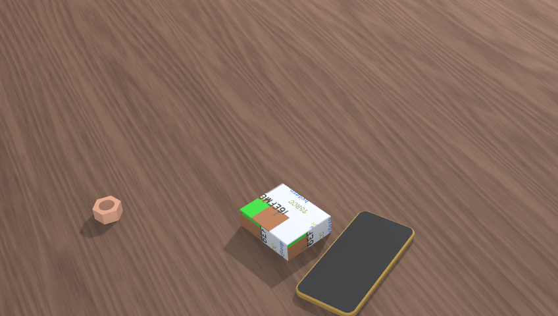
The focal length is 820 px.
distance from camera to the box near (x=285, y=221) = 98.5 centimeters
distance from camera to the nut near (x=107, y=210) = 103.7 centimeters
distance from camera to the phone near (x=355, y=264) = 94.8 centimeters
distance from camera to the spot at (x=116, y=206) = 104.2 centimeters
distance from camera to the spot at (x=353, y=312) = 89.3 centimeters
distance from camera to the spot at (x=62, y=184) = 111.2 centimeters
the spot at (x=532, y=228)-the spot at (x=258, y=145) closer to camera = The spot at (x=532, y=228)
